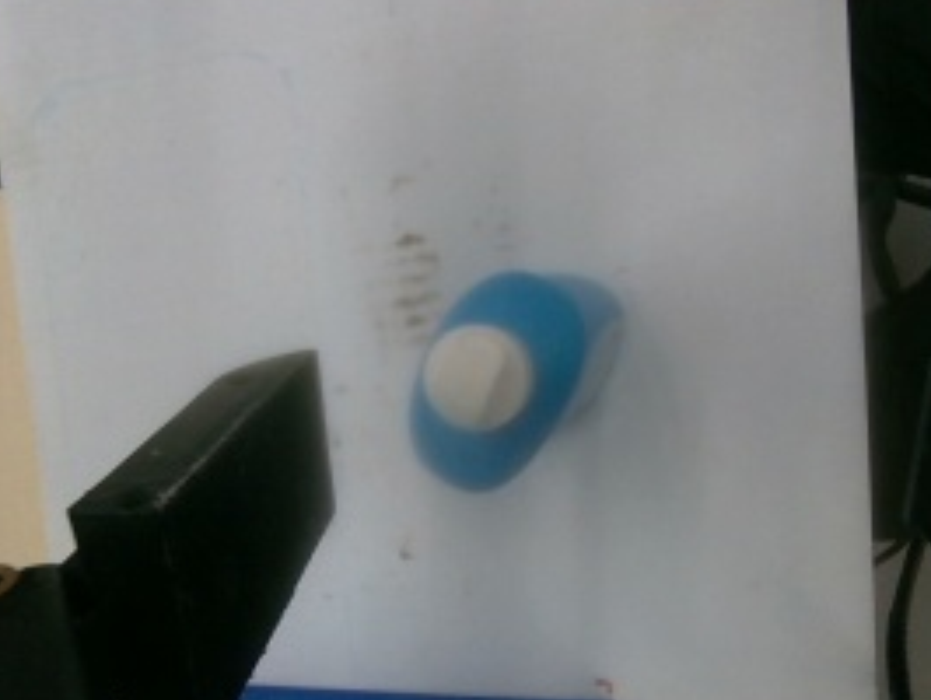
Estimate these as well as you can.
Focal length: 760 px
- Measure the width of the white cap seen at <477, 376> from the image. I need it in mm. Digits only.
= 34
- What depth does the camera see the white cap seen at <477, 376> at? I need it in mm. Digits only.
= 225
